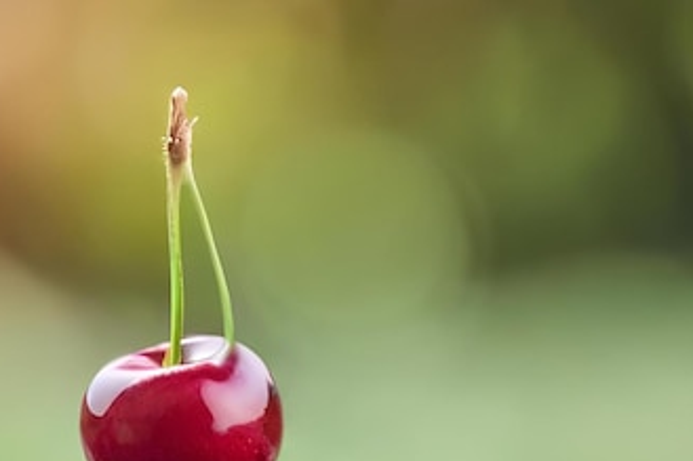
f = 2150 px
the cherry stem located at column 173, row 228 range from camera (inches): 10.2
the cherry located at column 182, row 396 depth (from camera) (inches): 10.2
pixel column 249, row 384 camera depth (inches): 10.5
depth of pixel column 222, row 449 (inches): 10.2
